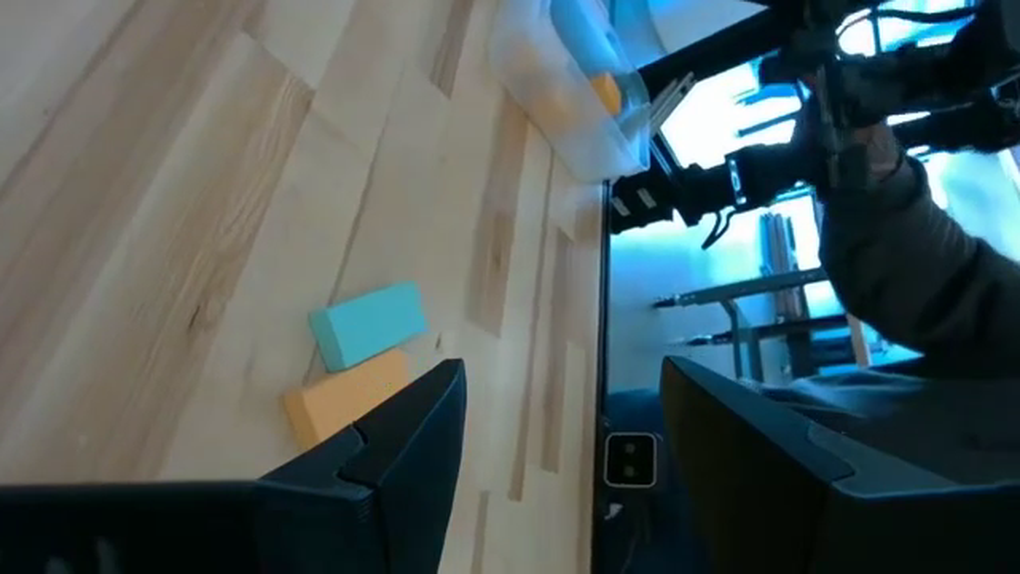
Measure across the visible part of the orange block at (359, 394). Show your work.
Actual size ≈ 6.1 cm
Endpoints: (292, 423), (408, 374)
Size in pixels = √((408 − 292)² + (423 − 374)²) = 126 px
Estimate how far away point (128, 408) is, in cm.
17.9
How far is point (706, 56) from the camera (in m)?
0.561
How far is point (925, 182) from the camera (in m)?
0.490
